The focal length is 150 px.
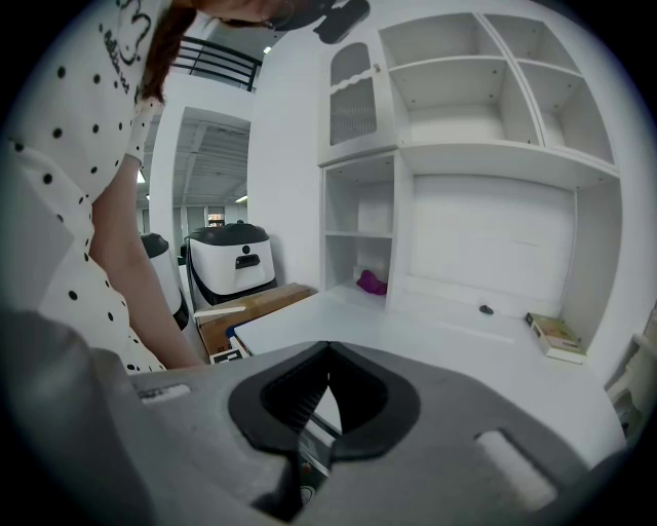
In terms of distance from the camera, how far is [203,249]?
73.5 cm

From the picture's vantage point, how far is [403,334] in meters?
0.371

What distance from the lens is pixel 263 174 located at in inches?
48.62

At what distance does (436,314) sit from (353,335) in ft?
0.971

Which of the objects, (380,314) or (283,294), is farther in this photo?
(283,294)

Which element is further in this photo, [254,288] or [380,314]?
[254,288]

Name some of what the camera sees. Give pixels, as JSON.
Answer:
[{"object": "book", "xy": [557, 335]}]

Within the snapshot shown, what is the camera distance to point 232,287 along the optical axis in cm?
82.3

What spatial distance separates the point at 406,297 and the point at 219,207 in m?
5.709

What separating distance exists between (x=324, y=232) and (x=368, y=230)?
255mm

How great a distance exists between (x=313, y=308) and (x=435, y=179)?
0.670 m

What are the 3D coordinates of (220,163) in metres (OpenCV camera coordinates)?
(-2.254, -2.036, 2.448)

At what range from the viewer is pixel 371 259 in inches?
29.18

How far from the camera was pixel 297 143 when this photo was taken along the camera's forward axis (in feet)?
2.937

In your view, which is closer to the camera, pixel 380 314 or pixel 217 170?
pixel 380 314

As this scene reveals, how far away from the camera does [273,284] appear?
110.6 centimetres

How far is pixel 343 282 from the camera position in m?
0.728

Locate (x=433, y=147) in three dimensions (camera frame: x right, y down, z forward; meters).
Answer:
(0.273, -0.308, 0.309)
